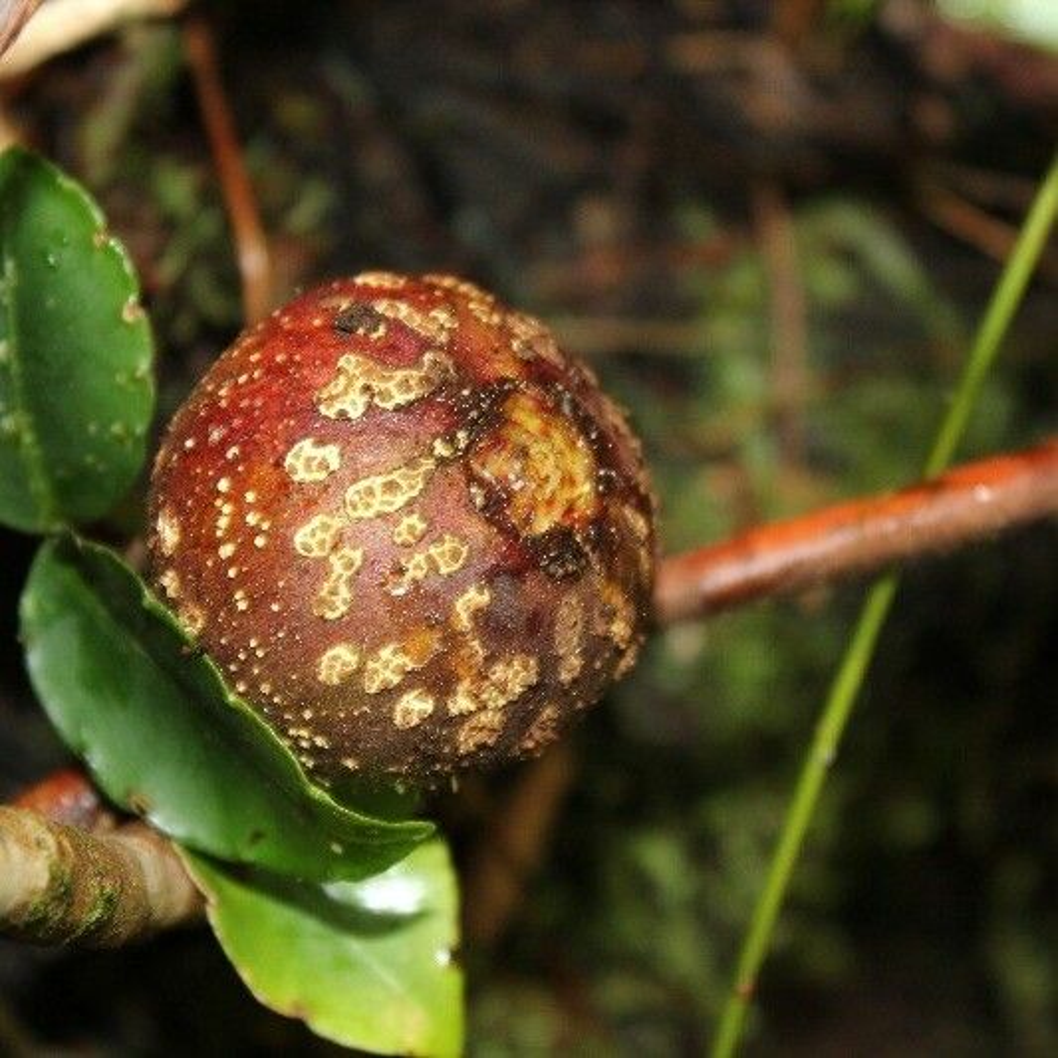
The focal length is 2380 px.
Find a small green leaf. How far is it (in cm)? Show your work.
Location: (181, 727)
Edge pixels: (26, 588), (368, 874)
Span in pixels = sqrt((368 - 26)^2 + (874 - 588)^2) = 446 px
Real span: about 1.8 cm
Depth = focal length * real span / span in pixels = 2380 * 1.8 / 446 = 9.6 cm
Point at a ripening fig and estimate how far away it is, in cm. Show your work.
Location: (405, 527)
Edge pixels: (231, 348), (576, 709)
Span in pixels = sqrt((576 - 231)^2 + (709 - 348)^2) = 499 px
Real span: about 2.0 cm
Depth = focal length * real span / span in pixels = 2380 * 2.0 / 499 = 9.5 cm
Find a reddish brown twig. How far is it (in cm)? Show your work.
Location: (229, 169)
Edge pixels: (193, 18), (264, 312)
Span in pixels = sqrt((264 - 193)^2 + (312 - 18)^2) = 302 px
Real span: about 1.8 cm
Depth = focal length * real span / span in pixels = 2380 * 1.8 / 302 = 14.2 cm
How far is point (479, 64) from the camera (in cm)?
17.0
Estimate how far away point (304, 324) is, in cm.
9.9
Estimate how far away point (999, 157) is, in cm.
18.5
